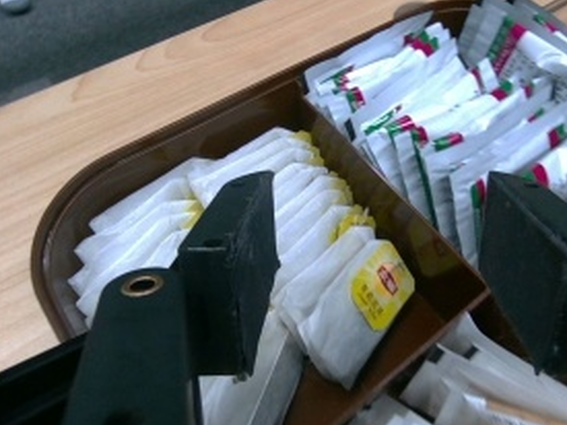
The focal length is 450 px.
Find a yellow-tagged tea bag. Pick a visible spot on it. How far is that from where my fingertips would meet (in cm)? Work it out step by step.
Where the fingertips would meet: at (388, 228), depth ≈ 11.2 cm
Yellow-tagged tea bag: at (349, 300), depth ≈ 18.3 cm
Ahead = object depth - fingertip depth = 18.3 - 11.2 = 7.1 cm
Right of the fingertips ≈ -1.0 cm
Down from the fingertips ≈ 3.0 cm
Straight-line distance = sqrt(ahead^2 + right^2 + down^2) = sqrt(7.1^2 + (-1.0)^2 + 3.0^2) = 7.8 cm
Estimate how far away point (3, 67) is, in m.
1.16
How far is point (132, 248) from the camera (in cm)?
17.3
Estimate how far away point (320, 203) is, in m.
0.19
